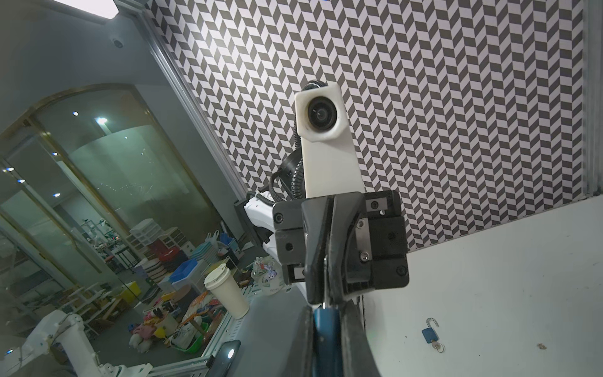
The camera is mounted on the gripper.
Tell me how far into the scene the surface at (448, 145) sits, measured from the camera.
Around 61.3 centimeters
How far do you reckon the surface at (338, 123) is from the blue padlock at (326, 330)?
Around 10.8 centimeters
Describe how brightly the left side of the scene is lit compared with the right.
The left side is darker and the right side is brighter.
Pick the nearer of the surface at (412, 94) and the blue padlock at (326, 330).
The blue padlock at (326, 330)
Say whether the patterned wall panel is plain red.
No, it isn't.
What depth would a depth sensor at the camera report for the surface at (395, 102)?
Around 58.3 centimeters
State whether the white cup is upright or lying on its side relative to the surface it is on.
The white cup is standing upright.
